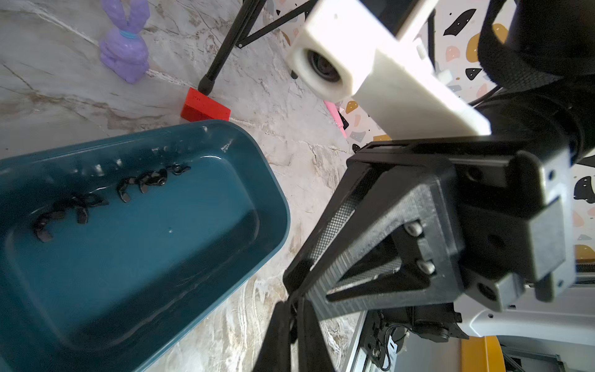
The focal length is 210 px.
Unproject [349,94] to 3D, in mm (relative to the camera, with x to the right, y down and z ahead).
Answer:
(21, -35, 80)

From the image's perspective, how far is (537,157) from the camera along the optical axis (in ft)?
0.21

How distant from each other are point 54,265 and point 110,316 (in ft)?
0.20

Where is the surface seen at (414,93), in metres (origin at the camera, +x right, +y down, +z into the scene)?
(0.046, -0.036, 0.080)

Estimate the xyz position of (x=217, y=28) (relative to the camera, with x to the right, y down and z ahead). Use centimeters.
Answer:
(-13.3, -27.1, 36.4)

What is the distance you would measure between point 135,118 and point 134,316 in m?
0.20

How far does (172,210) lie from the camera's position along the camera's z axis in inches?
9.50

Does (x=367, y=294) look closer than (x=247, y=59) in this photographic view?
Yes

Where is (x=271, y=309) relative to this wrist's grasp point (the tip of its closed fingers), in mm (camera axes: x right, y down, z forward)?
(-31, 99, 193)

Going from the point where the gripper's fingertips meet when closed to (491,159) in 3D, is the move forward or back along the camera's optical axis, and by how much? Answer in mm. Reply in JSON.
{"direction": "back", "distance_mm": 21}

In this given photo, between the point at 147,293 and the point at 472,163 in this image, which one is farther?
the point at 147,293

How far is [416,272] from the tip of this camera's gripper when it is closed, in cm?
6.0

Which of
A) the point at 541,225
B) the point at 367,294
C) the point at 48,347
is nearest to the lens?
the point at 541,225

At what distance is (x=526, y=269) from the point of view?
7.5 centimetres

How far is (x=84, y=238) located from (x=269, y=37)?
0.46 metres

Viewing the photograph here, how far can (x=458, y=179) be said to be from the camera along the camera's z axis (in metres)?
0.08

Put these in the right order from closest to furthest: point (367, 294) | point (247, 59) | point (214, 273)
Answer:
point (367, 294) < point (214, 273) < point (247, 59)

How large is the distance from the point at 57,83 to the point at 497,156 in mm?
351

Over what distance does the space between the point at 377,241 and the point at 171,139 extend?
0.22 metres

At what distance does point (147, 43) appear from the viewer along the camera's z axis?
27.7 cm

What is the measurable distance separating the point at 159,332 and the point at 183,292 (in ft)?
0.15

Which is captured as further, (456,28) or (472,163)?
(456,28)

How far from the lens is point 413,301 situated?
96mm

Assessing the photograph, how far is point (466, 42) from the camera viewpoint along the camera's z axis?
39.7 cm

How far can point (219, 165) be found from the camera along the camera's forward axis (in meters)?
0.29

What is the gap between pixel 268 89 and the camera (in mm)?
404

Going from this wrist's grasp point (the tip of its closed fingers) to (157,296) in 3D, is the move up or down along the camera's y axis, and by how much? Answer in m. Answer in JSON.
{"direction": "down", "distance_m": 0.046}
